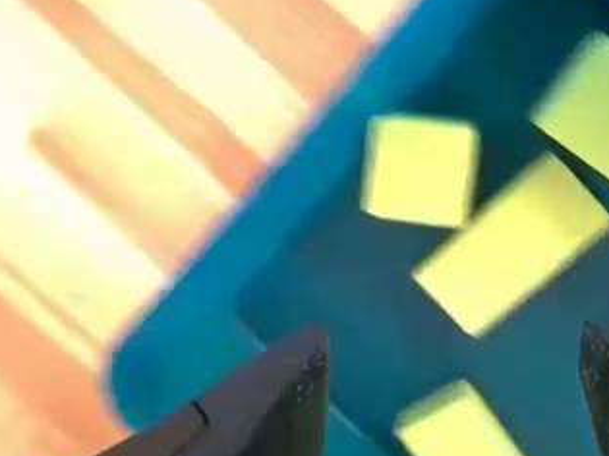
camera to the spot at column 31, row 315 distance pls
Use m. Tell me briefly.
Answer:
0.27 meters.
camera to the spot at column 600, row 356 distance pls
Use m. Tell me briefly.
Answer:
0.09 meters.
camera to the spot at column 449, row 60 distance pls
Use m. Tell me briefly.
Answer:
0.20 meters.
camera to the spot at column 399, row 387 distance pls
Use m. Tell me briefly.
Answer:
0.24 meters.
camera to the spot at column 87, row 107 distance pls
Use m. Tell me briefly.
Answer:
0.24 meters.
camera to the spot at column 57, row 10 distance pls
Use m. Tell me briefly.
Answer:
0.24 meters.
